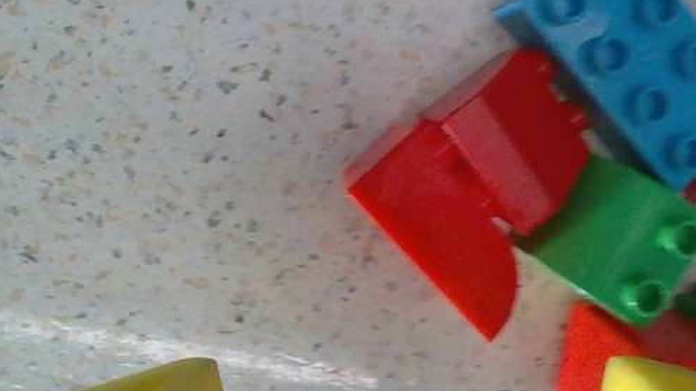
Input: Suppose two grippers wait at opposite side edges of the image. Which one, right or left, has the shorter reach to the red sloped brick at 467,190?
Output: right
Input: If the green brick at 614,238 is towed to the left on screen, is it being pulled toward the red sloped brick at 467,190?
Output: yes
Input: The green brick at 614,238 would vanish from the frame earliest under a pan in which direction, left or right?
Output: left
